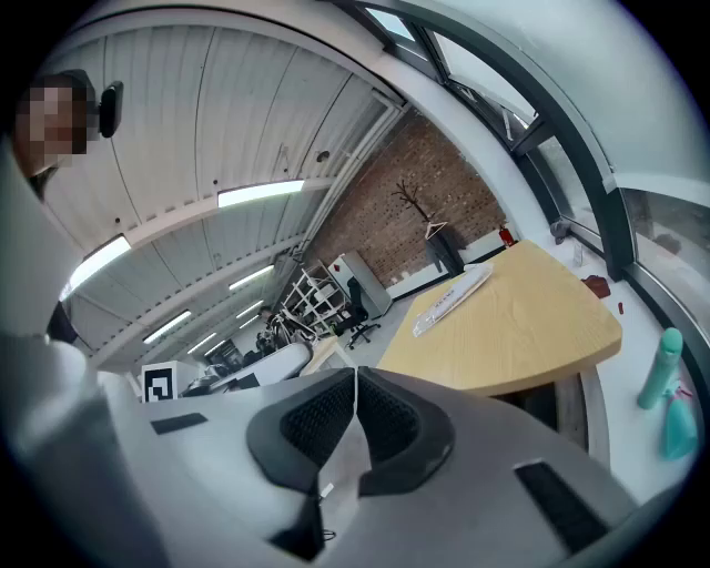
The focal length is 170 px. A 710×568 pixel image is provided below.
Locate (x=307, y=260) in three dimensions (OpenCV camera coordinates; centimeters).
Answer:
(-132.8, -68.0, 449.5)

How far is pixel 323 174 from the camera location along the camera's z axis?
8.526 feet

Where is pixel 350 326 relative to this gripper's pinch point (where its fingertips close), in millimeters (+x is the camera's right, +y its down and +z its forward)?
(-94, 655, 2670)

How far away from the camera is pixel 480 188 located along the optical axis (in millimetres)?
1698

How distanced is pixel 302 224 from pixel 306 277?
128.5 centimetres

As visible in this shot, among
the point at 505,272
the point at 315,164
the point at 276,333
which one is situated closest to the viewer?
the point at 505,272

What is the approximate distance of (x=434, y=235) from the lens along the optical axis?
2173 mm

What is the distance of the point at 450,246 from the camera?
2.175 metres

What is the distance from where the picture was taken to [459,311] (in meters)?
0.474

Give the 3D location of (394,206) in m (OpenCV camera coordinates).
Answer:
(0.626, -1.274, 2.558)

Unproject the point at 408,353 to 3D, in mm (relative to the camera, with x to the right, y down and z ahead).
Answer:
(164, 213, 488)

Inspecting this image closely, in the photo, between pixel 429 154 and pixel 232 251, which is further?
pixel 232 251

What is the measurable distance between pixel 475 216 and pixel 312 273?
11.811 ft

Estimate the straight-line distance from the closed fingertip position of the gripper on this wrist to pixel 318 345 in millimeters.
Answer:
1241

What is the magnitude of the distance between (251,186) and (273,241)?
214.1 centimetres

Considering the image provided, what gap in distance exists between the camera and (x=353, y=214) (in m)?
3.053

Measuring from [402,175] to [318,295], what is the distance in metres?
3.047

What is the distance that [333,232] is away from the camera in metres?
3.527

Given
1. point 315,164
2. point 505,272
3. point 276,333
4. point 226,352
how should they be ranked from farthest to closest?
point 226,352 → point 315,164 → point 276,333 → point 505,272

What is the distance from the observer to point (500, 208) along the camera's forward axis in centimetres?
165.5

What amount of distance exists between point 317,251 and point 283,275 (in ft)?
4.479

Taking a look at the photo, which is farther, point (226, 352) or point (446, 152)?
point (226, 352)

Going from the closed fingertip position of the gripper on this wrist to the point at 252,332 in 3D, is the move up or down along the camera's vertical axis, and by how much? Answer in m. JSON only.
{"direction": "down", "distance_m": 1.251}

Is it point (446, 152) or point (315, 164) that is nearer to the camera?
point (446, 152)

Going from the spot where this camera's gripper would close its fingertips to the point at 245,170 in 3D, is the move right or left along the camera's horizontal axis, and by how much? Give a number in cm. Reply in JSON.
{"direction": "left", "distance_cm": 127.5}

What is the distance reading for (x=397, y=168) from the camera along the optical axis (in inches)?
86.57

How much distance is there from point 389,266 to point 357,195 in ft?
4.740
